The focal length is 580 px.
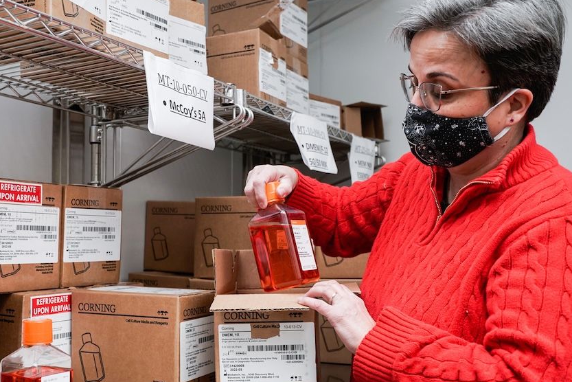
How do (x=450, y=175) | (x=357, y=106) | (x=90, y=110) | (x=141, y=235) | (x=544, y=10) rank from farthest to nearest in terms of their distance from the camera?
(x=357, y=106), (x=141, y=235), (x=90, y=110), (x=450, y=175), (x=544, y=10)

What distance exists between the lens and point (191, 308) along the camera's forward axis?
112 cm

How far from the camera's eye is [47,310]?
3.68 ft

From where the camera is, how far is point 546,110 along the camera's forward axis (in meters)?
2.23

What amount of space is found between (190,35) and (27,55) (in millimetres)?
400

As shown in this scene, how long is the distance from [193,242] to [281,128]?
1.67ft

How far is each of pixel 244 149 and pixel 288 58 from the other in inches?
24.2

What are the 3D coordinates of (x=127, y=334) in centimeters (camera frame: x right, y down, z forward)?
(-30, 27, 112)

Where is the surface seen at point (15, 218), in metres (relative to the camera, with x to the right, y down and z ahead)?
(-0.50, 0.05, 1.07)

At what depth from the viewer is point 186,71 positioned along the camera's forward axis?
113 cm

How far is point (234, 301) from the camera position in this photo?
1.02 m

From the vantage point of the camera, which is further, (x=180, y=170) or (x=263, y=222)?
(x=180, y=170)

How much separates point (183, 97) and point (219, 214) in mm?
488

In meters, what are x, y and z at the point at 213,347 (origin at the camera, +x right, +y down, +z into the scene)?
(-0.14, 0.31, 1.17)

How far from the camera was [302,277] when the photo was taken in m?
1.08

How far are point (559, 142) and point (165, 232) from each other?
4.90 ft

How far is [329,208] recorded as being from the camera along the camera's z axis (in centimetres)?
125

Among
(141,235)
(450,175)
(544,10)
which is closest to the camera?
(544,10)

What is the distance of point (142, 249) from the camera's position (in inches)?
72.1

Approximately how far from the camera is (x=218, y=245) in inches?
59.9

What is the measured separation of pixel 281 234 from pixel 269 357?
217 millimetres

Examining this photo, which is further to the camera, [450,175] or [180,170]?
[180,170]

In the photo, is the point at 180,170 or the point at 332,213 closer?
the point at 332,213
